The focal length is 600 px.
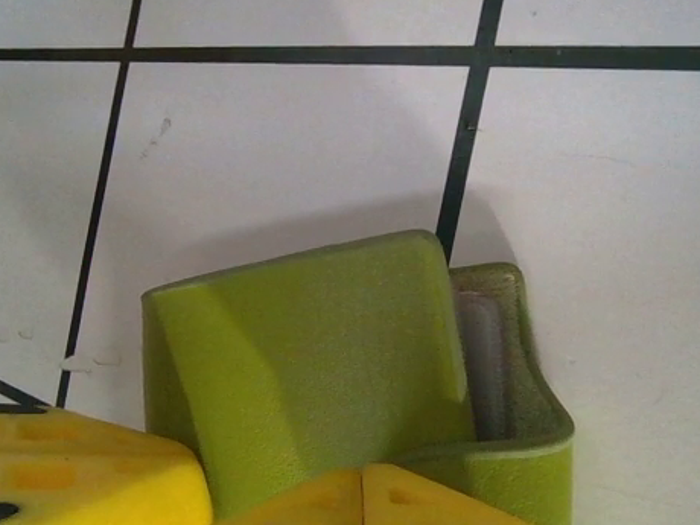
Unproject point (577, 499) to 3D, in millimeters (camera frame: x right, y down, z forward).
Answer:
(37, 39, 96)

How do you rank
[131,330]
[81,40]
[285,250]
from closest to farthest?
1. [285,250]
2. [131,330]
3. [81,40]

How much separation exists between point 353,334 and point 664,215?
52mm

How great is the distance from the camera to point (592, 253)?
3.90 inches

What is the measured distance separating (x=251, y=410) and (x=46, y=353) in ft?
0.297

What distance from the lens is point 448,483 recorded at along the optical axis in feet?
0.292

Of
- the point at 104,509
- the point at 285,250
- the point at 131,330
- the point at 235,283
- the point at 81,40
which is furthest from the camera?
the point at 81,40

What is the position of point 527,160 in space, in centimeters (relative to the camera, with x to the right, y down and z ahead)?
(3.1, -1.8, 10.6)

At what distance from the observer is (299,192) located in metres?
0.129

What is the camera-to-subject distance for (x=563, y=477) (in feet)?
0.301

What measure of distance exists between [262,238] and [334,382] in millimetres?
46

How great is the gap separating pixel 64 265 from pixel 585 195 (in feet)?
0.447

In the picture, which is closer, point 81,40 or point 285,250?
point 285,250

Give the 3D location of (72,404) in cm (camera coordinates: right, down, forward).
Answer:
(-7.5, 3.8, 15.9)

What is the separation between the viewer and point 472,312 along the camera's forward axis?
10.4cm

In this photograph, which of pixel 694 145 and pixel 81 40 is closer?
pixel 694 145

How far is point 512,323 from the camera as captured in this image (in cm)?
10.3

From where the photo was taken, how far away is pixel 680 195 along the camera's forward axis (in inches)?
3.69

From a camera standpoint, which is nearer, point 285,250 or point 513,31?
point 513,31

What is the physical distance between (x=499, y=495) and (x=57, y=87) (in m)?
0.163

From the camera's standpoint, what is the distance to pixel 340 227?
0.124m

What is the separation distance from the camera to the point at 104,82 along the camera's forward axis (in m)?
0.165
